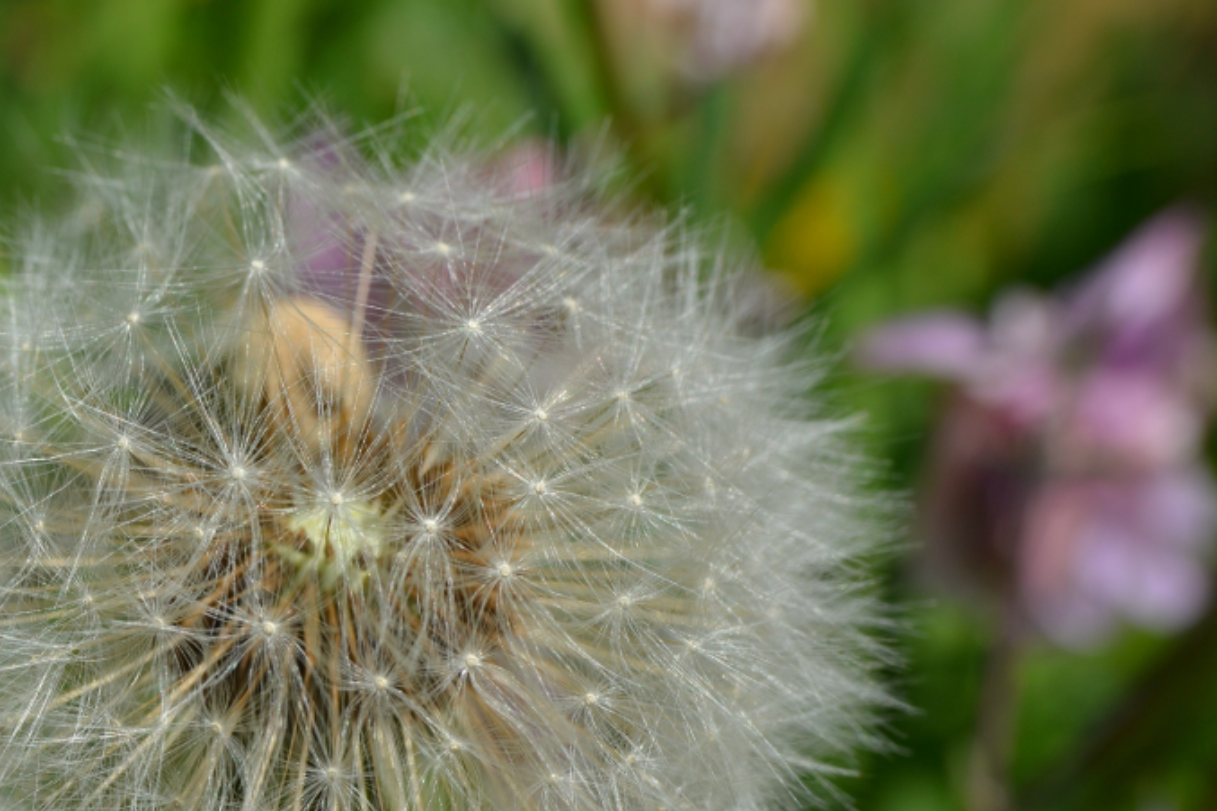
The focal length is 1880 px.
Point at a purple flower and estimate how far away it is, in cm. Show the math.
Position in the image: (1077, 439)
Edge pixels: (1066, 644), (1090, 274)
Size in the image = sqrt((1090 - 1066)**2 + (644 - 274)**2) = 371 px
True size ~ 2.1 cm
Distance = focal length * true size / size in the image = 1880 * 2.1 / 371 = 10.6 cm
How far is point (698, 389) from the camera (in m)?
0.079
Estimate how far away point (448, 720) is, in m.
0.074
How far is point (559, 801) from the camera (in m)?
0.074
